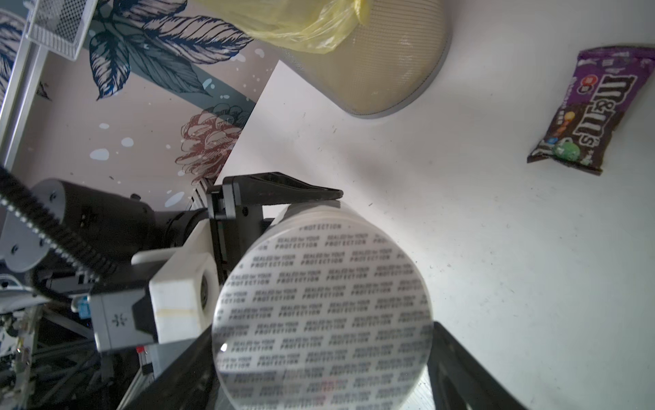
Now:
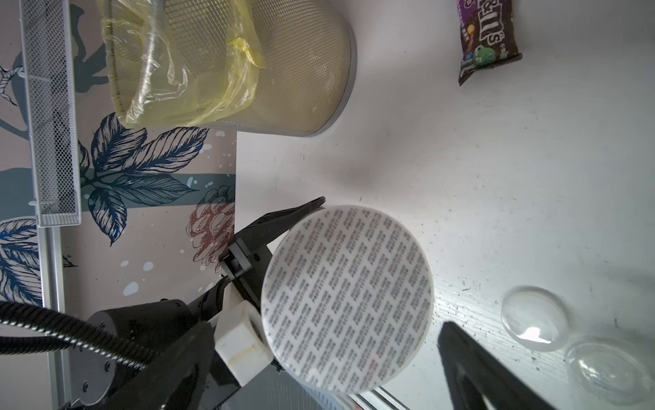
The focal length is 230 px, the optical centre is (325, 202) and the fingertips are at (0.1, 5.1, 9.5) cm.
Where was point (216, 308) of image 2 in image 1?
[182, 236]
